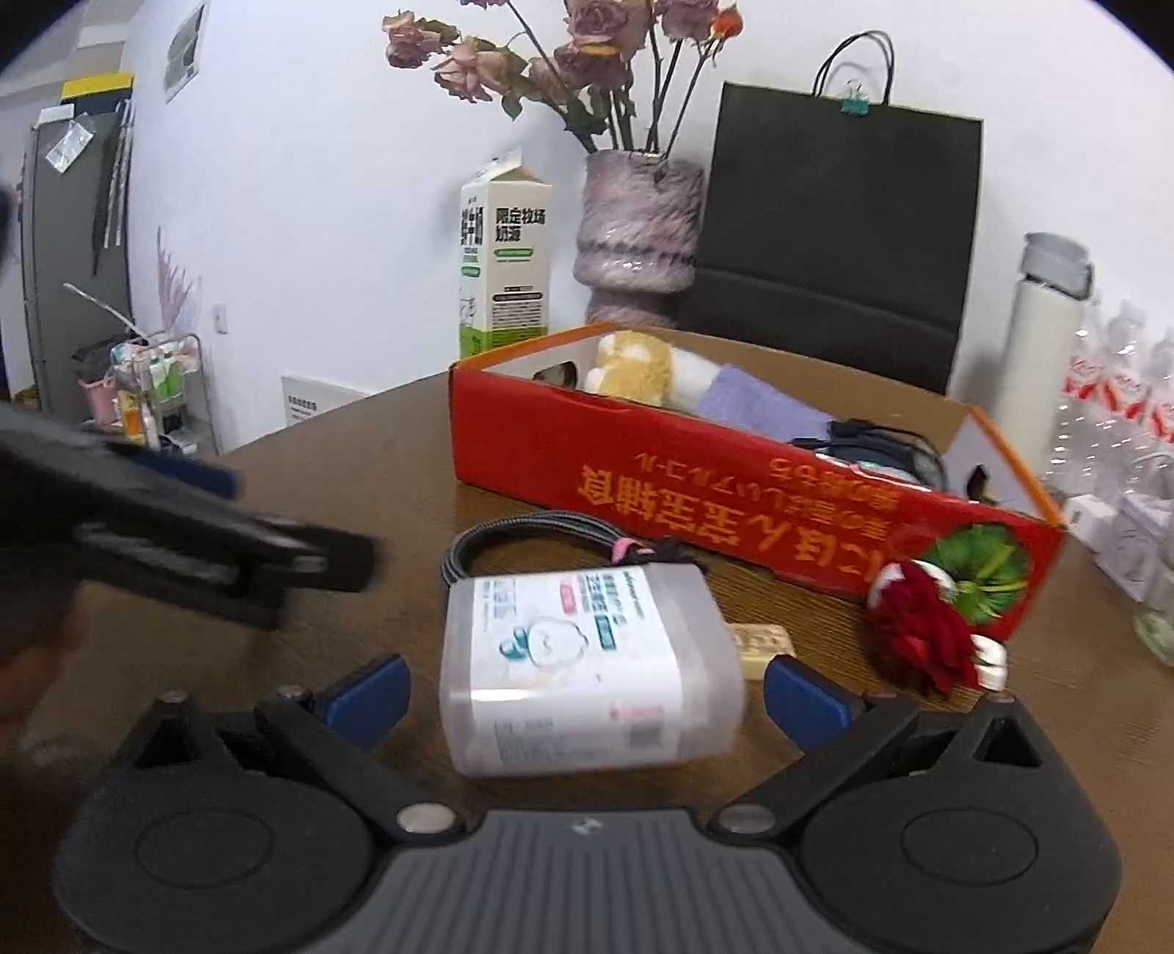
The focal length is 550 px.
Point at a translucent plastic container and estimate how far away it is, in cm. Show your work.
Pixel: (588, 663)
Edge pixels: (440, 681), (740, 657)
Size in the image = sqrt((740 - 440)**2 + (681 - 657)**2) = 301 px
Physical size ~ 8.4 cm
Depth = focal length * physical size / size in the image = 550 * 8.4 / 301 = 15.3 cm
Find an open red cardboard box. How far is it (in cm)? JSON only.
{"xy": [734, 487], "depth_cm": 24.3}
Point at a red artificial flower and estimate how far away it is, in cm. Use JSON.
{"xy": [920, 635], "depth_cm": 17.7}
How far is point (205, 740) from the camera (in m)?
0.06
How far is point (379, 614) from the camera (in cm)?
21.9
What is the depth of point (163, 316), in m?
1.43
